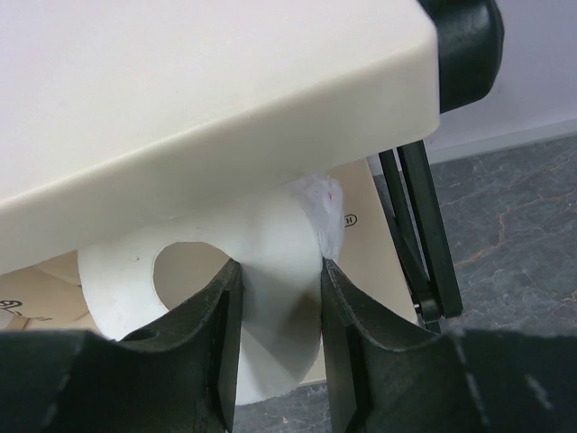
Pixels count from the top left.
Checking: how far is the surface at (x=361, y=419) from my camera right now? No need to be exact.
70 mm.

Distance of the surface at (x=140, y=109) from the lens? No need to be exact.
70 mm.

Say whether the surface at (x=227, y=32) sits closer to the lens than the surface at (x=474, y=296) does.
Yes.

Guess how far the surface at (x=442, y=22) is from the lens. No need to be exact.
63 mm.

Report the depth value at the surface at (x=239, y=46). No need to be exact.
67 mm.

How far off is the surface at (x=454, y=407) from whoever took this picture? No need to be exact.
38 mm.

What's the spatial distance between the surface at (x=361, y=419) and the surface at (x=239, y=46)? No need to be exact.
77 mm.

